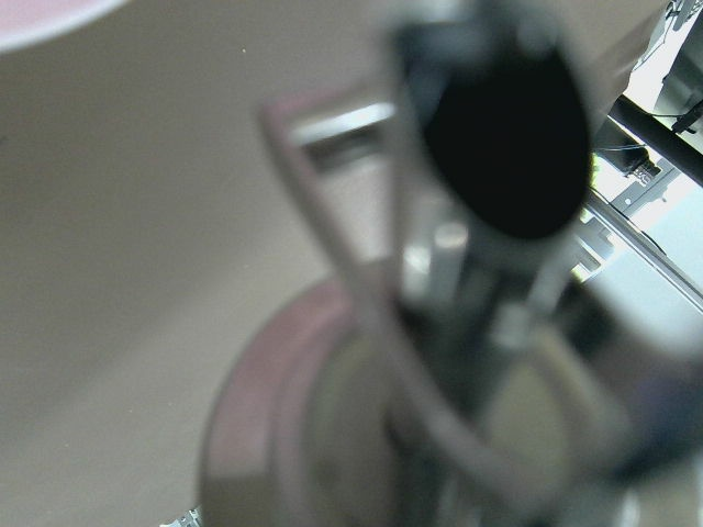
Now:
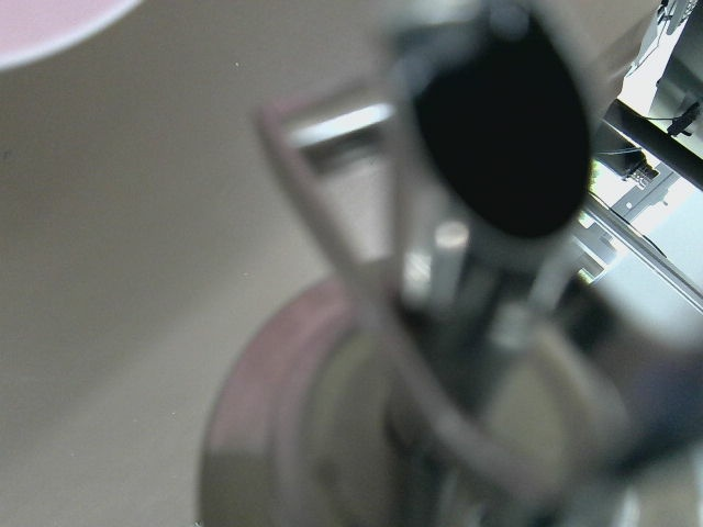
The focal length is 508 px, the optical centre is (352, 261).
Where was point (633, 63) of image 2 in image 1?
[639, 58]
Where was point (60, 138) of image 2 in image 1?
[60, 125]
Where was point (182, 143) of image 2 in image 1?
[185, 132]
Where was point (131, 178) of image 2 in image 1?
[132, 167]
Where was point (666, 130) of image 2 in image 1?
[670, 127]
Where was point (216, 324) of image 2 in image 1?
[216, 316]
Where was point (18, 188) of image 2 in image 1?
[15, 175]
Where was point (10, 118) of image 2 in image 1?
[8, 102]
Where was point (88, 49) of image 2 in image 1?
[90, 33]
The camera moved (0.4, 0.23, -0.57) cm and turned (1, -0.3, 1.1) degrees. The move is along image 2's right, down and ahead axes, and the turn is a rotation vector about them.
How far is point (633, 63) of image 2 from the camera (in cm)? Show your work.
Same point in image 1: (639, 58)
Lens distortion: small
Corrected for the turn = (639, 58) rotated by (-1, 0.3, -1.1) degrees = (637, 62)
Parallax in x = 637 - 633 = 4 px, too small to triangulate
Depth: about 75.1 cm
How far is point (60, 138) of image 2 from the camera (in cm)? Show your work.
Same point in image 1: (60, 125)
Lens distortion: small
Corrected for the turn = (60, 125) rotated by (-1, 0.3, -1.1) degrees = (62, 140)
Parallax in x = 62 - 60 = 2 px, too small to triangulate
Depth: about 21.9 cm
